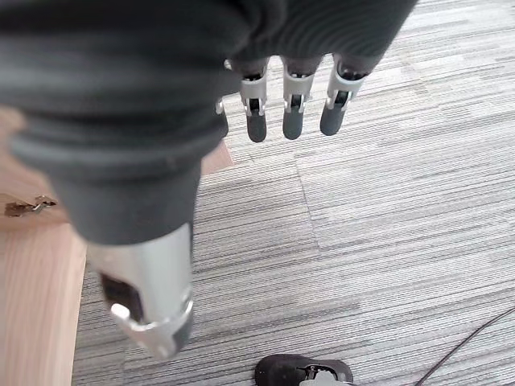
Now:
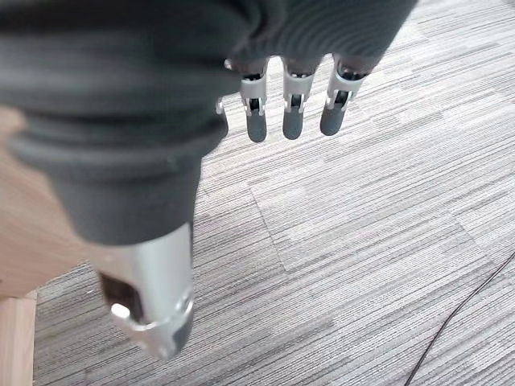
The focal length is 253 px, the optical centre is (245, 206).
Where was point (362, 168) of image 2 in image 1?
[420, 159]
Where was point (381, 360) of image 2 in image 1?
[401, 351]
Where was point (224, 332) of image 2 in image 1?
[252, 290]
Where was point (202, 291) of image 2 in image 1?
[237, 249]
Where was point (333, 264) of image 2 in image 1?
[368, 251]
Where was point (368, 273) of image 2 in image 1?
[404, 266]
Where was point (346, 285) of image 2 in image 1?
[378, 274]
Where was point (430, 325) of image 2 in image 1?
[459, 329]
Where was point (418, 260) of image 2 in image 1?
[461, 264]
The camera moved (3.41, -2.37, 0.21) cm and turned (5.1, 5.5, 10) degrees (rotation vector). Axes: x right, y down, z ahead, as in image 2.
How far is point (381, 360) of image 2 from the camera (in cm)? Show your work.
Match in image 1: (401, 351)
Lens distortion: small
Without the rotation = (401, 351) rotated by (-5.1, -5.5, -10) degrees = (400, 345)
Shift in x = 400 - 381 = 19 px
Pixels from centre = 400 - 245 = 155 px
Depth = (focal length * move right - pixels from centre * move ahead) / shift = (253 * 3.41 - 155 * 0.21) / 19 = (862.73 - 32.55) / 19 = 830.18 / 19 = 43.7 cm
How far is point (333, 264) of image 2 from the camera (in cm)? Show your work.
Match in image 1: (368, 251)
Lens distortion: small
Without the rotation = (368, 251) rotated by (-5.1, -5.5, -10) degrees = (349, 253)
Shift in x = 349 - 333 = 16 px
Pixels from centre = 349 - 245 = 104 px
Depth = (focal length * move right - pixels from centre * move ahead) / shift = (253 * 3.41 - 104 * 0.21) / 16 = (862.73 - 21.84) / 16 = 840.89 / 16 = 52.6 cm
